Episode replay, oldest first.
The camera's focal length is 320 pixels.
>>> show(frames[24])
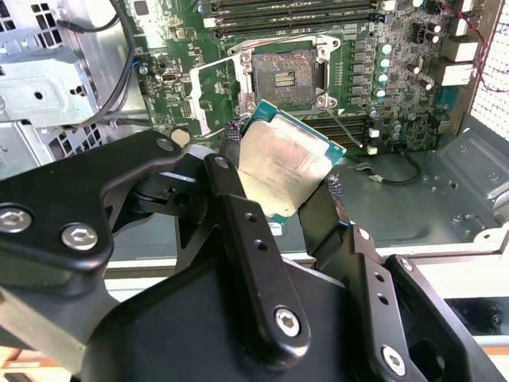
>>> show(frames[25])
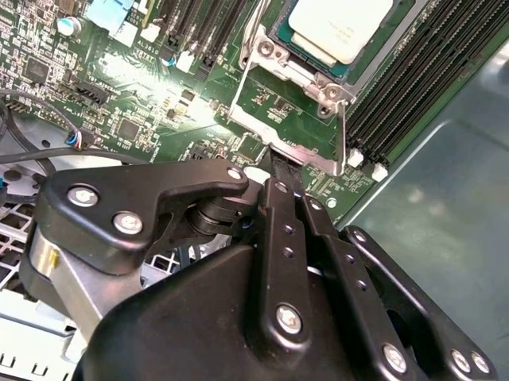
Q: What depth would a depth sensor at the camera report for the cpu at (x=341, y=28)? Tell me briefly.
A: 16.4 centimeters.
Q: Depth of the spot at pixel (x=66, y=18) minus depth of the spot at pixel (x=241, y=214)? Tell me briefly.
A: Approximately 4.5 centimeters.
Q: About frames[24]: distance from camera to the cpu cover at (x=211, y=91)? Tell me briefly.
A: The cpu cover at (x=211, y=91) sits about 31.2 centimeters away.
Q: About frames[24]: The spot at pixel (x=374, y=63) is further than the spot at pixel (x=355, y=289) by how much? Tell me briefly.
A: That's about 20.4 centimeters.
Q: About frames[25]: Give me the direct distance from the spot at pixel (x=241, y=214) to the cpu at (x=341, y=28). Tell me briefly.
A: Somewhere around 11.7 centimeters.
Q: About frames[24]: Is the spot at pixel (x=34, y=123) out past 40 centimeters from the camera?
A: Nope.
